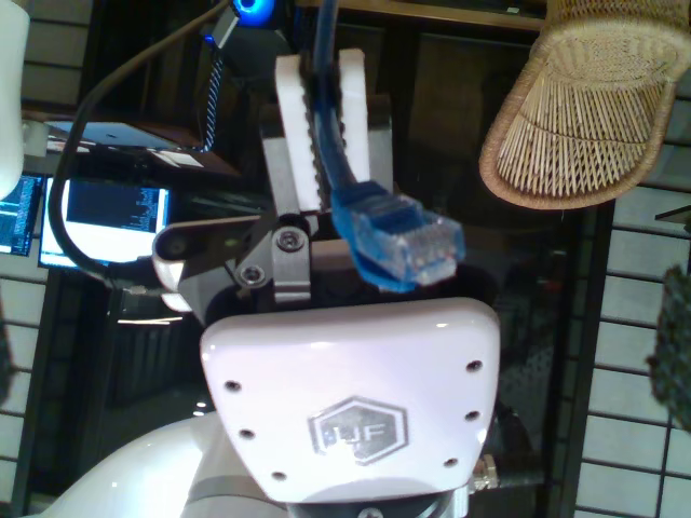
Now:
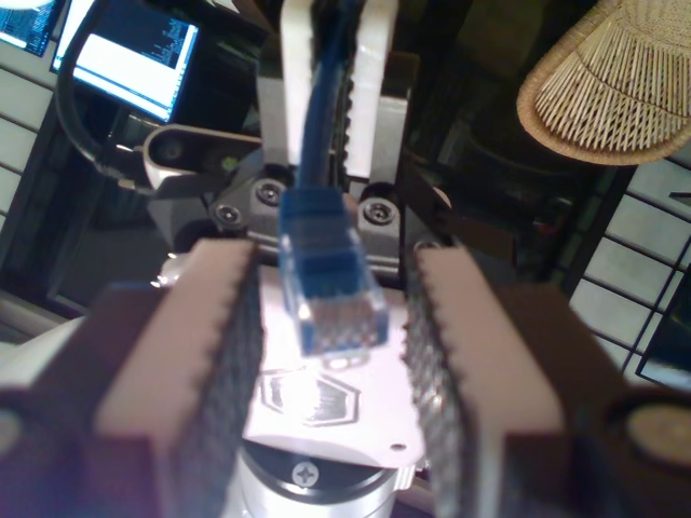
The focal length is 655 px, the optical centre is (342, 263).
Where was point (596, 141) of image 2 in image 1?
[567, 188]
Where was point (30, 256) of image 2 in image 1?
[55, 451]
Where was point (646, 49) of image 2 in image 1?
[584, 93]
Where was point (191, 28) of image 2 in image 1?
[162, 192]
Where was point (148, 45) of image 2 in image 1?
[125, 218]
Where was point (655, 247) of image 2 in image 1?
[661, 271]
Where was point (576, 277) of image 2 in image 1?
[594, 322]
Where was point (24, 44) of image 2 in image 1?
[9, 249]
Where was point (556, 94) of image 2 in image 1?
[515, 156]
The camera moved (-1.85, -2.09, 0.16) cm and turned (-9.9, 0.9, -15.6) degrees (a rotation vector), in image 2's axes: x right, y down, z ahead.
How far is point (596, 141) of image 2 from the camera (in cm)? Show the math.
Same point in image 1: (567, 188)
Lens distortion: small
Corrected for the turn = (567, 188) rotated by (9.9, -0.9, 15.6) degrees = (589, 137)
Shift in x = 589 - 596 = -7 px, too small to triangulate
Depth by eye ~ 203.5 cm
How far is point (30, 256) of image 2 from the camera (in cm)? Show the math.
Same point in image 1: (55, 451)
Lens distortion: small
Corrected for the turn = (55, 451) rotated by (9.9, -0.9, 15.6) degrees = (25, 252)
Shift in x = 25 - 30 = -5 px, too small to triangulate
Depth by eye ~ 269.2 cm
